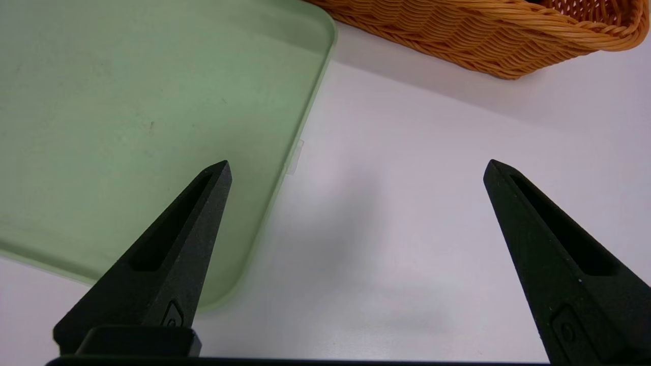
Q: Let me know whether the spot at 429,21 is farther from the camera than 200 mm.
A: Yes.
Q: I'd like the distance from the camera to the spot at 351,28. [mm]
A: Approximately 308 mm.
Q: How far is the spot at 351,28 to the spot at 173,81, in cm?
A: About 16.5 cm apart.
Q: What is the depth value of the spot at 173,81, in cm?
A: About 26.1 cm from the camera.
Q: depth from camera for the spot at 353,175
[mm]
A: I'd say 253 mm.
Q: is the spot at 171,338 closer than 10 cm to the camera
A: Yes.
